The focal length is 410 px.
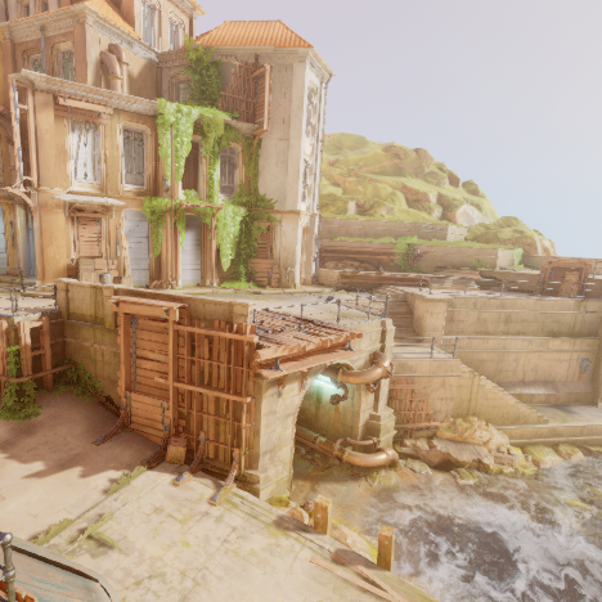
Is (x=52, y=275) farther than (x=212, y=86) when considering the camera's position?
No

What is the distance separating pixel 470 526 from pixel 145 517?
1198 centimetres

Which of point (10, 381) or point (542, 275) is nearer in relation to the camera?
point (10, 381)

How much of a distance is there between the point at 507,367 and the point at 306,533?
16.6 meters

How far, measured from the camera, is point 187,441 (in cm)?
1255

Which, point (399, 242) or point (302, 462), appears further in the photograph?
point (399, 242)

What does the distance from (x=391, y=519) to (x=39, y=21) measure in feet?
91.3

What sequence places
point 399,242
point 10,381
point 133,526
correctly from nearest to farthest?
point 133,526 < point 10,381 < point 399,242

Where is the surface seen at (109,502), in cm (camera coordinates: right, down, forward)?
(-506, 533, 1031)

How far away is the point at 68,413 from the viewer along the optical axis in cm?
1354

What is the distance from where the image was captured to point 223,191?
98.5 feet

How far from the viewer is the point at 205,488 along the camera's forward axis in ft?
38.4

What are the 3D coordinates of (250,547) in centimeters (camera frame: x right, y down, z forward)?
(-130, 627, 1005)

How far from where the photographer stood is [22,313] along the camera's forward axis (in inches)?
554

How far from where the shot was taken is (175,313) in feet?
39.7

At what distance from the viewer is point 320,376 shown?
18.0 metres

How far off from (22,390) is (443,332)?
18.5 metres

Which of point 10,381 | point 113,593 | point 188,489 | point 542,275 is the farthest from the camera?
point 542,275

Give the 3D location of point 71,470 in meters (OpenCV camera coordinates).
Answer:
(-6.58, 4.84, 11.14)

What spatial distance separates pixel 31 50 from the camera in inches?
845

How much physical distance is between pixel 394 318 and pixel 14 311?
17.1 meters

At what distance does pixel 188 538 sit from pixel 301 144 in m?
20.5

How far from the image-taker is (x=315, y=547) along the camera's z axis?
10583 millimetres
